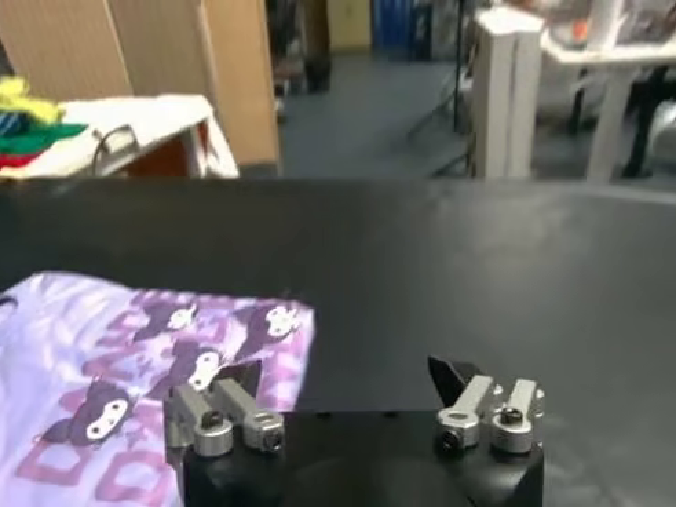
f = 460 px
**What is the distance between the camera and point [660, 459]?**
Maybe 9.5 inches.

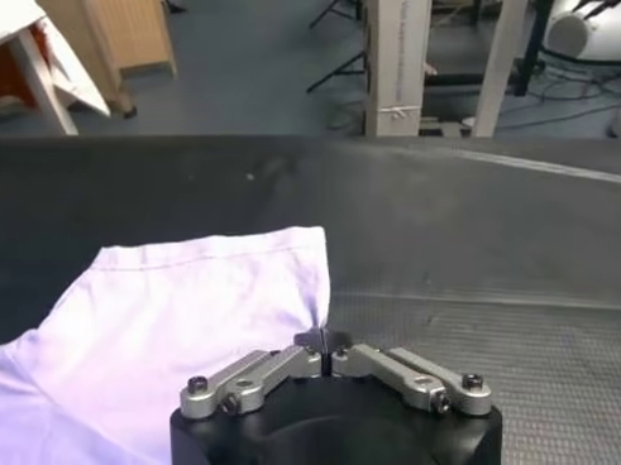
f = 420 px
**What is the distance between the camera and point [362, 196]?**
Maybe 12.0 inches.

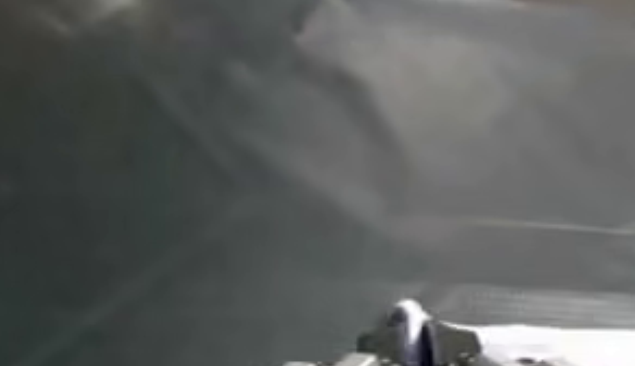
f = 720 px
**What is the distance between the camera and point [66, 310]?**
Maybe 8.9 inches.

